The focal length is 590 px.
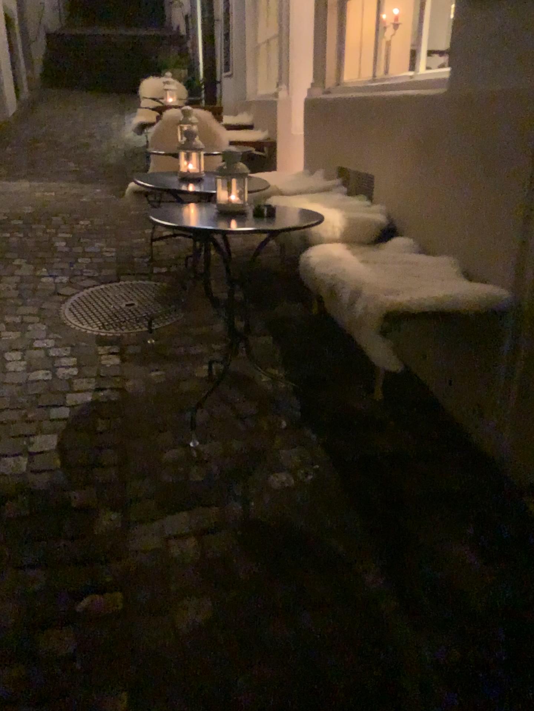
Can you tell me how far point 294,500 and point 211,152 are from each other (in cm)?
203

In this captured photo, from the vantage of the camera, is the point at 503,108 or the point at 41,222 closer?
the point at 503,108

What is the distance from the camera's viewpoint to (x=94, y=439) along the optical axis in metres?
2.12

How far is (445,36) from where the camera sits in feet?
7.86

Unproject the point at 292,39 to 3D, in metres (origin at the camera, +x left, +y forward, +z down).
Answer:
(-0.18, 4.10, -2.17)

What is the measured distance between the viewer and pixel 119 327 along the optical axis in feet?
9.70

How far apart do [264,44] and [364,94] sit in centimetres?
249

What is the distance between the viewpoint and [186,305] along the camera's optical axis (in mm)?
3229

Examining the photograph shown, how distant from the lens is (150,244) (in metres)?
4.11

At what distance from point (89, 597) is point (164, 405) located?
92 centimetres

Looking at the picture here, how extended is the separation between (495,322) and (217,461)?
102 centimetres

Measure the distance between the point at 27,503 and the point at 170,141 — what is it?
269 centimetres

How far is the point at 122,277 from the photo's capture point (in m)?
3.58

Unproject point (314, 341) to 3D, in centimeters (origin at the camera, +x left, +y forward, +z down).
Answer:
(-23, 273, -3)

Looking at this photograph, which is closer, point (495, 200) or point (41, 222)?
point (495, 200)

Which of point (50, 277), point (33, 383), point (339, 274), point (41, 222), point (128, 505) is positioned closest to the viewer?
point (128, 505)

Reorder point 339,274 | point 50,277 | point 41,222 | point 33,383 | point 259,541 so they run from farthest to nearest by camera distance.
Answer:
point 41,222 > point 50,277 > point 33,383 > point 339,274 > point 259,541

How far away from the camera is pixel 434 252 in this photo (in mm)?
2162

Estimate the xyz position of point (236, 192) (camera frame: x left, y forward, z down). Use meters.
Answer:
(0.10, 1.99, -0.53)

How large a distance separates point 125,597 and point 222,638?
0.94ft

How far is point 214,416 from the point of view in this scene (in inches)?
87.9

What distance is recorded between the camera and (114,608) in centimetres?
149
